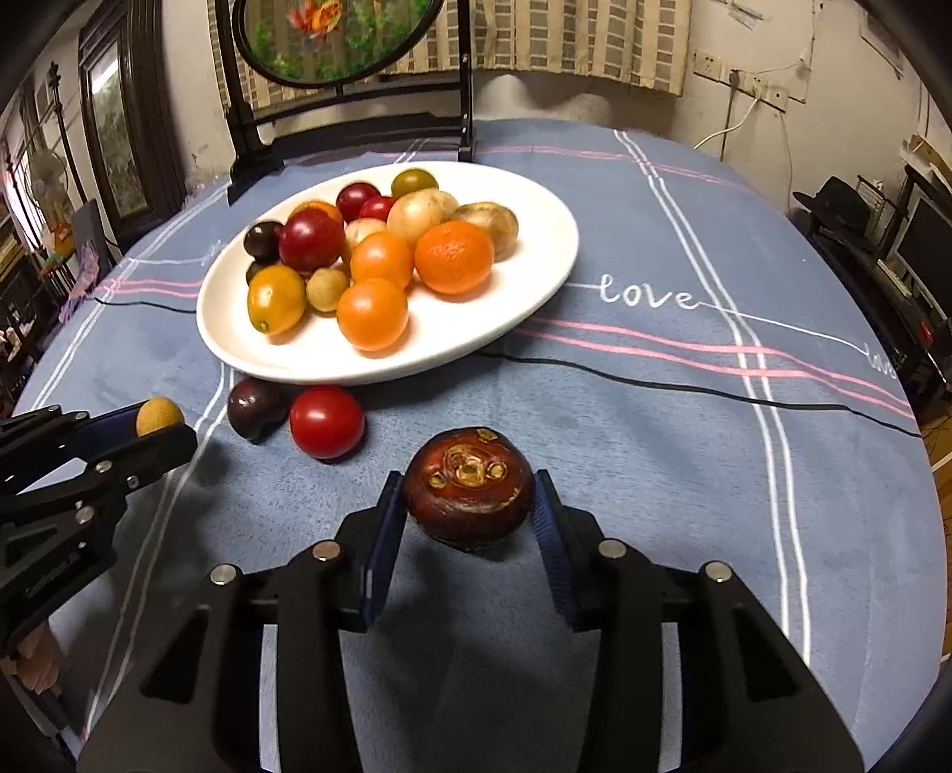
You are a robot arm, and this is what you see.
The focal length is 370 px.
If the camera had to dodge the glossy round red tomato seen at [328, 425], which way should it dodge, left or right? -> right
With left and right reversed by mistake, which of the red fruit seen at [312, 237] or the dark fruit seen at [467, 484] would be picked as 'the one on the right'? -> the red fruit
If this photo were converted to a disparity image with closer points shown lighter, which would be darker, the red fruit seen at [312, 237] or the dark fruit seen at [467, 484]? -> the red fruit
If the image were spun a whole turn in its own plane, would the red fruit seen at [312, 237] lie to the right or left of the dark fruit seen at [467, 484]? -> left
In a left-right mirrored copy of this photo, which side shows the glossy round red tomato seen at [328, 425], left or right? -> right
